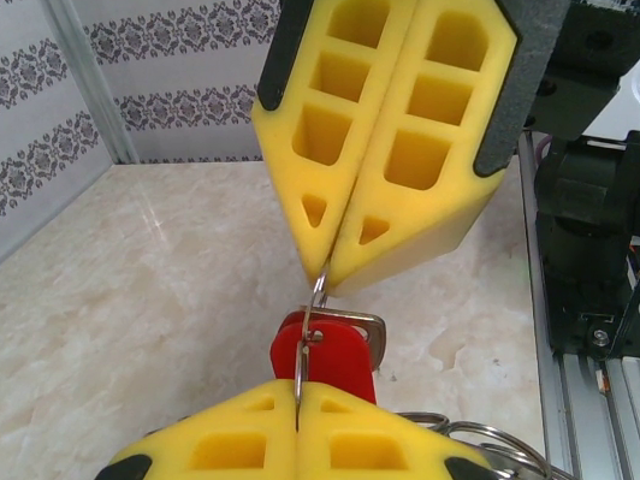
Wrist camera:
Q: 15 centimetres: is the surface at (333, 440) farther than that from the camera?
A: No.
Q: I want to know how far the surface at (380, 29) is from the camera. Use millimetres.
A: 99 millimetres.
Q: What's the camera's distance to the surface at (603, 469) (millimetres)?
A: 327 millimetres.
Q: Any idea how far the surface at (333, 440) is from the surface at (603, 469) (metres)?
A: 0.339 metres.
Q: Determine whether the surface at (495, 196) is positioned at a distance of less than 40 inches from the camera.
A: Yes.
